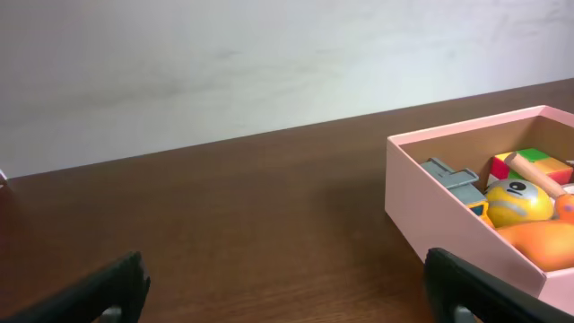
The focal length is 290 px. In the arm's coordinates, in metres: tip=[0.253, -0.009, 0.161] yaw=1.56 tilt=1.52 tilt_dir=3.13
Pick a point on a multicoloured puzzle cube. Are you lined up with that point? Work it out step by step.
Multicoloured puzzle cube: at (552, 167)
Where the gripper would land if it went straight down: below the picture
Gap right in the picture ≈ 0.269 m
Gap up in the picture ≈ 0.198 m
Picture right, in the arm's axes = (cos(yaw), sin(yaw)) = (cos(1.56), sin(1.56)) = (0.011, 1.000)
Picture up, in the arm's axes = (-sin(yaw), cos(yaw)) = (-1.000, 0.011)
Move = gap right × picture right + gap up × picture up = 0.269 × (0.011, 1.000) + 0.198 × (-1.000, 0.011) = (-0.195, 0.271) m
Goal = tip + move = (0.253, -0.009) + (-0.195, 0.271) = (0.058, 0.262) m
Distance to move = √((-0.195)² + 0.271²) = 0.334 m
Lined up (within 0.02 m)? 0.334 ≥ 0.02, so no
